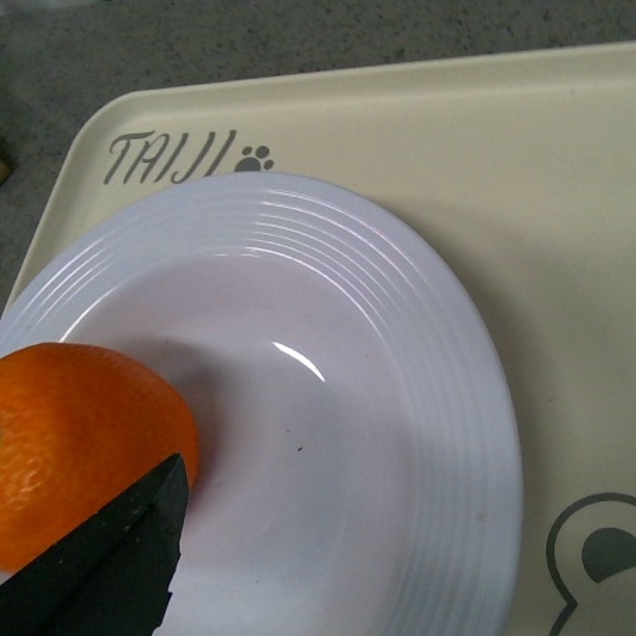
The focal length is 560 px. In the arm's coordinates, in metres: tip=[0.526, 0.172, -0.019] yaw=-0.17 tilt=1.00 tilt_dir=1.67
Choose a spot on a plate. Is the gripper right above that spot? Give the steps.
Plate: at (351, 537)
Spot straight below the gripper: (459, 505)
Error right in the image ≈ -0.037 m
Error up in the image ≈ -0.005 m
Image right, in the arm's axes = (cos(yaw), sin(yaw)) = (cos(-0.17), sin(-0.17)) = (0.986, -0.169)
Image up, in the arm's axes = (-sin(yaw), cos(yaw)) = (0.169, 0.986)
Move = error right × image right + error up × image up = -0.037 × (0.986, -0.169) + (-0.005) × (0.169, 0.986) = (-0.037, 0.001) m
Target = tip + move = (0.526, 0.172) + (-0.037, 0.001) = (0.489, 0.173) m
Distance to move = √((-0.037)² + 0.001²) = 0.037 m
Lined up (within 0.02 m)? 0.037 ≥ 0.02, so no
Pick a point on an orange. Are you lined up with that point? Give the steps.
Orange: at (58, 424)
Spot straight below the gripper: (459, 505)
Error right in the image ≈ -0.098 m
Error up in the image ≈ 0.019 m
Image right, in the arm's axes = (cos(yaw), sin(yaw)) = (cos(-0.17), sin(-0.17)) = (0.986, -0.169)
Image up, in the arm's axes = (-sin(yaw), cos(yaw)) = (0.169, 0.986)
Move = error right × image right + error up × image up = -0.098 × (0.986, -0.169) + 0.019 × (0.169, 0.986) = (-0.093, 0.035) m
Target = tip + move = (0.526, 0.172) + (-0.093, 0.035) = (0.433, 0.207) m
Distance to move = √((-0.093)² + 0.035²) = 0.099 m
Lined up (within 0.02 m)? 0.099 ≥ 0.02, so no
